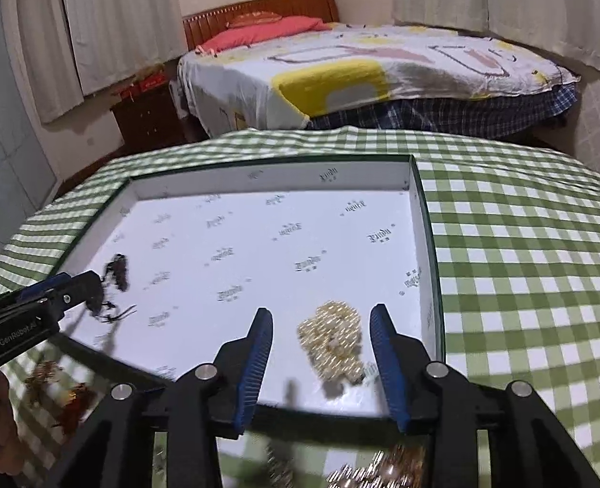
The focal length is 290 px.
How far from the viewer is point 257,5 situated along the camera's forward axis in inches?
72.25

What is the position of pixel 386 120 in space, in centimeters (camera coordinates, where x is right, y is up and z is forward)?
(16.3, 23.7, 50.9)

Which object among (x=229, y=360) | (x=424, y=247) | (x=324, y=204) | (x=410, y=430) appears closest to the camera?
(x=410, y=430)

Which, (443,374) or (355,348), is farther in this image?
(355,348)

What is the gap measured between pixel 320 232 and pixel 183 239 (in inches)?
5.05

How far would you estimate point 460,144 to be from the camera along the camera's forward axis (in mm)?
353

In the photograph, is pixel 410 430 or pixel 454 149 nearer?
pixel 410 430

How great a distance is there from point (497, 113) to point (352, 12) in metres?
2.106

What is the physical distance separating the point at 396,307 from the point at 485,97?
2.405 ft

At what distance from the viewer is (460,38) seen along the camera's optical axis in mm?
973

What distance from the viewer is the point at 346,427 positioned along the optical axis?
12.7 cm

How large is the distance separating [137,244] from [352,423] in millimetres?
254

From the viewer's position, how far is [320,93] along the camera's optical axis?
1.480ft

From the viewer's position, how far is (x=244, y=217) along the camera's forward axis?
0.266m

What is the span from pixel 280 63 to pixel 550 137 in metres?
1.443

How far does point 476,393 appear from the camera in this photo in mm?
61

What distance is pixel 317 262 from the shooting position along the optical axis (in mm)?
211

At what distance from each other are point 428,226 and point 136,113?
2.187 meters

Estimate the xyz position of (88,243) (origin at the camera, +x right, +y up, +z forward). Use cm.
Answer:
(-23.5, 0.1, 26.2)

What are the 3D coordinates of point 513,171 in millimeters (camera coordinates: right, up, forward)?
(232, 80, 251)

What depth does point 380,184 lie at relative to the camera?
25.8 cm

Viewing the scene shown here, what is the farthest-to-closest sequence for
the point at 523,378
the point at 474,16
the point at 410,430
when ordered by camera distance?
the point at 474,16, the point at 523,378, the point at 410,430
